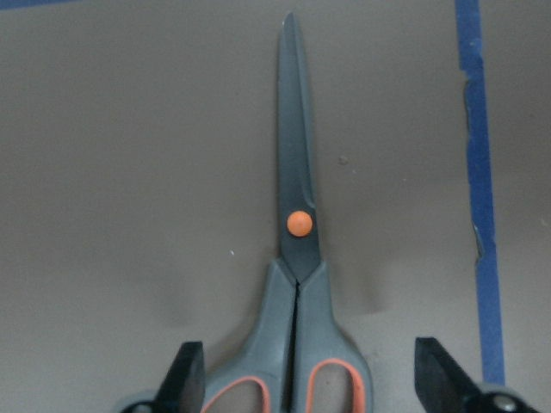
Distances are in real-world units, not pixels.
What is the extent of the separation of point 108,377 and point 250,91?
135mm

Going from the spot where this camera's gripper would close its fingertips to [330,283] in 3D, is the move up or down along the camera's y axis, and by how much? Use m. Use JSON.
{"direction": "up", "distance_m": 0.025}

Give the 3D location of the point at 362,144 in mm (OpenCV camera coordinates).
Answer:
(36, -26, 167)

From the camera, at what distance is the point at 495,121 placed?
0.553 ft

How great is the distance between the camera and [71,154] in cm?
16.1

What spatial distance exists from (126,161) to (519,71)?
168mm

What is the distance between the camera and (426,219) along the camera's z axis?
0.171 metres

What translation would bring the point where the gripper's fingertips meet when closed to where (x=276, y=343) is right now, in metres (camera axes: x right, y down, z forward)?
(-0.012, -0.002, 0.003)

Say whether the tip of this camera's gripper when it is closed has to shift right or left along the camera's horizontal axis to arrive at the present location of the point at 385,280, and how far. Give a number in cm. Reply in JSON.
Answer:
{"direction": "right", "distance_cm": 3.5}

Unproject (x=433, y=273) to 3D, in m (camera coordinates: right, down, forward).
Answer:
(0.068, 0.028, 0.173)

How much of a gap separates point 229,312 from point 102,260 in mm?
57

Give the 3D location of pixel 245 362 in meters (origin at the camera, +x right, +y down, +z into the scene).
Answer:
(-0.013, 0.063, 0.163)

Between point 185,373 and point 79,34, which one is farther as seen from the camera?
point 79,34

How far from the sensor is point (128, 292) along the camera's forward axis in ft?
0.549

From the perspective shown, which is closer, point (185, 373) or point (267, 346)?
point (185, 373)

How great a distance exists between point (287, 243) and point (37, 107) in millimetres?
114

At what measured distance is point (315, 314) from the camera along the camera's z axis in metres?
0.163

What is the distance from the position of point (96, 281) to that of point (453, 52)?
0.176 metres

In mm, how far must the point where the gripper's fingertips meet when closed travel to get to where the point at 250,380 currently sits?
31

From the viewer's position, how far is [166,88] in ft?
0.528

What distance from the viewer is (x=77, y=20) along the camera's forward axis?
157mm

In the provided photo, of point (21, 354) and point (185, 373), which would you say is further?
point (21, 354)

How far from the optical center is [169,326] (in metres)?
0.169

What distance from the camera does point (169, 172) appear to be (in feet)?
0.537

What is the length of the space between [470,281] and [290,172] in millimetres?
92
